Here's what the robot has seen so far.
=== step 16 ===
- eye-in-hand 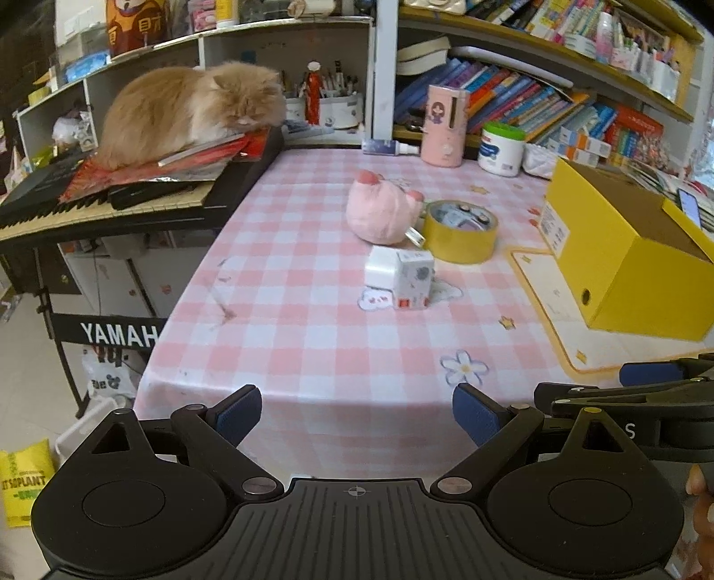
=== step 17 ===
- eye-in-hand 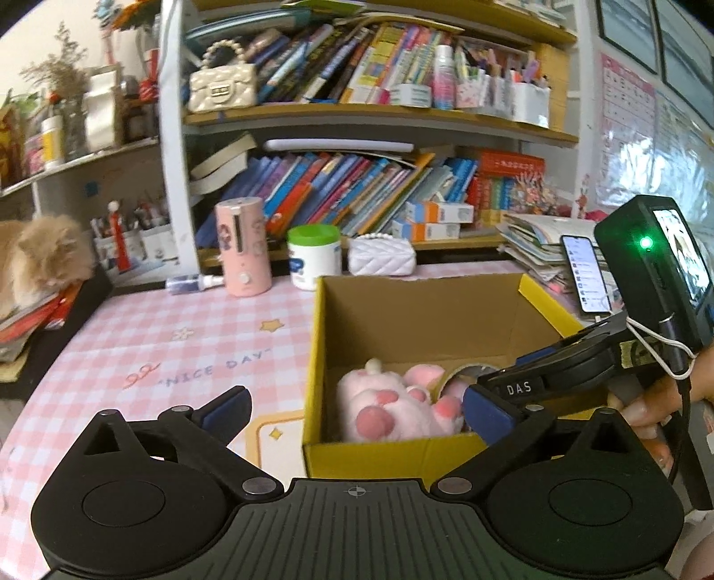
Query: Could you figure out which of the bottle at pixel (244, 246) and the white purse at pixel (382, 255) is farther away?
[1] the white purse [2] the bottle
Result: 1
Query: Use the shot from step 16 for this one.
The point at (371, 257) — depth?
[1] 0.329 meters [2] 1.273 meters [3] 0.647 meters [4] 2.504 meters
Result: 1
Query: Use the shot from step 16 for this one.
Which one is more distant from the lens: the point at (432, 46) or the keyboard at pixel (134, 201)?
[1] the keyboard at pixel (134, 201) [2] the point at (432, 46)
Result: 2
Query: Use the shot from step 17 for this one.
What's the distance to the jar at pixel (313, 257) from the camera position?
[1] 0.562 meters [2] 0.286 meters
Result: 1
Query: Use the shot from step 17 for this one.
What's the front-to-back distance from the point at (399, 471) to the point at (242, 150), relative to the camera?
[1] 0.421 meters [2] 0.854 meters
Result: 1
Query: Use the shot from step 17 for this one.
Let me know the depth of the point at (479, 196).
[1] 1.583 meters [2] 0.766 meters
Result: 2
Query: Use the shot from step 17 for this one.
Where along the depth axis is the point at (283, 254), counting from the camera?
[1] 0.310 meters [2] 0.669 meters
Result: 2
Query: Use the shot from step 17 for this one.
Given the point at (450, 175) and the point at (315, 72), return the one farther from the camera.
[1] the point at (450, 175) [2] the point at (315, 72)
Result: 1
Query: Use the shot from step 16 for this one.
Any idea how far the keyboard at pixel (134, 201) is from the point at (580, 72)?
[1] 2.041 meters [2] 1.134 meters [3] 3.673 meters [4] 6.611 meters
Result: 2
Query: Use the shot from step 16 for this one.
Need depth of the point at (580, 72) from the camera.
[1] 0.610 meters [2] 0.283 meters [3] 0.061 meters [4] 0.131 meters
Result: 1
